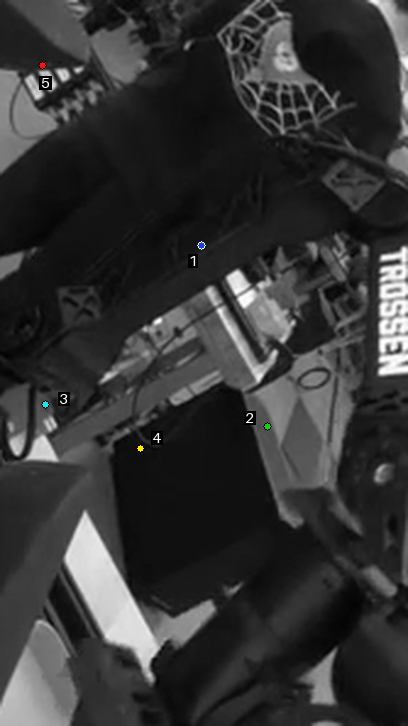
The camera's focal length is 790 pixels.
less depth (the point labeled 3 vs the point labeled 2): the point labeled 3
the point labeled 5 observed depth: 9.4 cm
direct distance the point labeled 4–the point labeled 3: 193.8 cm
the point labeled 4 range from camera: 270.5 cm
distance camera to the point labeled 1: 60.6 cm
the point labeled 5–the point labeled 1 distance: 51.5 cm
